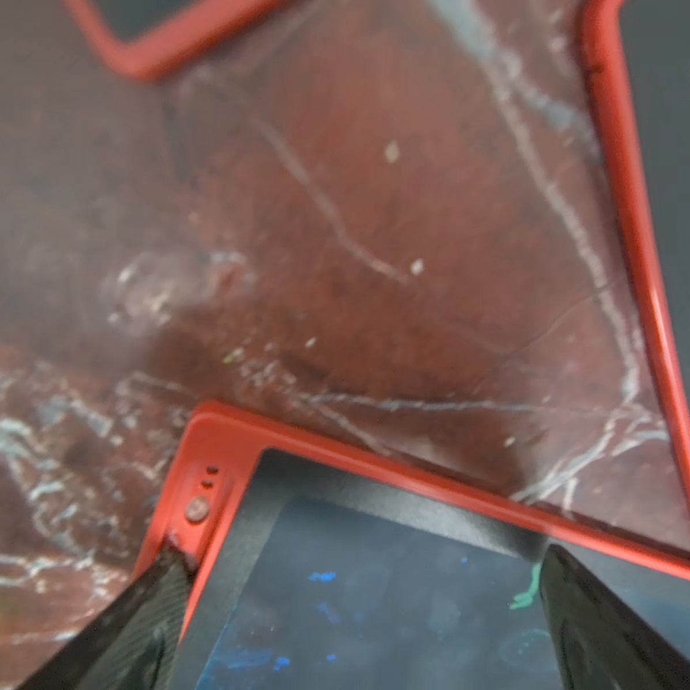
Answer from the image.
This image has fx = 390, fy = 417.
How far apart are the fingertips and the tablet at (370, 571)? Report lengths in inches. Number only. 0.1
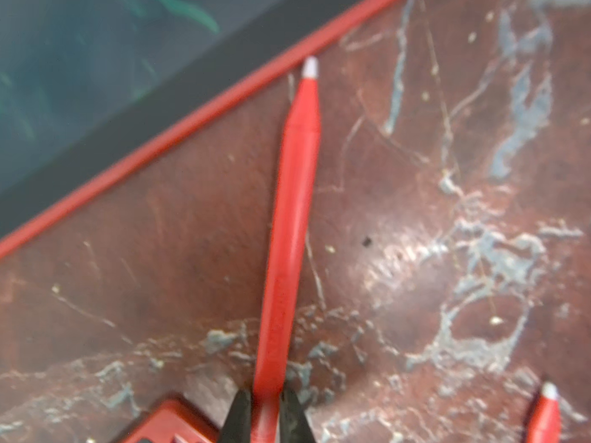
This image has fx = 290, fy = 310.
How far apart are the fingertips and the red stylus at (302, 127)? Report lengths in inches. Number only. 3.2
